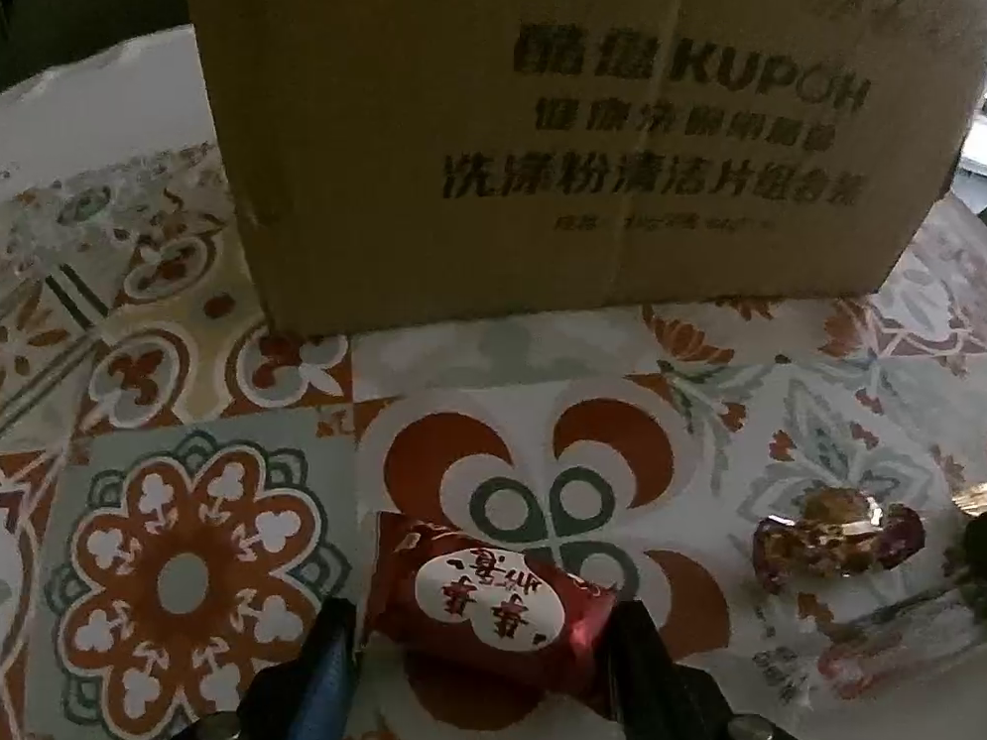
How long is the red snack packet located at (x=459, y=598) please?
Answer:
About 4.2 centimetres
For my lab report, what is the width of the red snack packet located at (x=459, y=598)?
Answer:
About 2.3 centimetres
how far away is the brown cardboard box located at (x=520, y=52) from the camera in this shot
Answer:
About 10.9 centimetres
